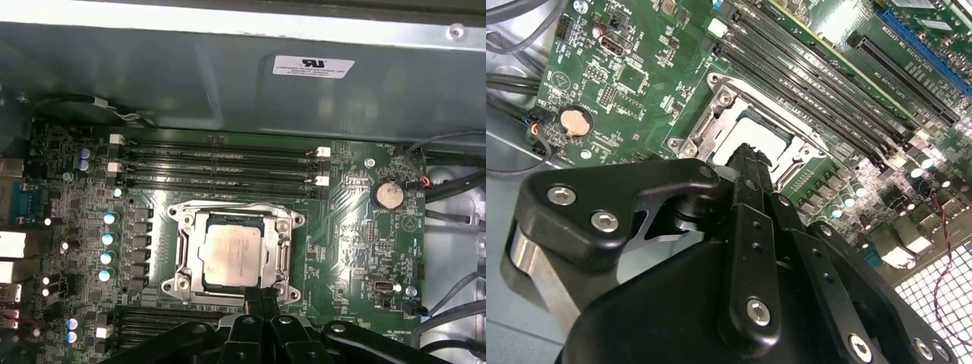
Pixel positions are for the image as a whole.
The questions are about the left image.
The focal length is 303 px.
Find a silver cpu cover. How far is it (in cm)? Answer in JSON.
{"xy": [282, 250], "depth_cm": 21.8}
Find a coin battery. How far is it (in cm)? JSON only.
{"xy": [388, 194], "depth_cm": 22.1}
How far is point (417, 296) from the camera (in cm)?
22.3
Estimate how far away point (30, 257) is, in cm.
20.8
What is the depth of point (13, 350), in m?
0.213
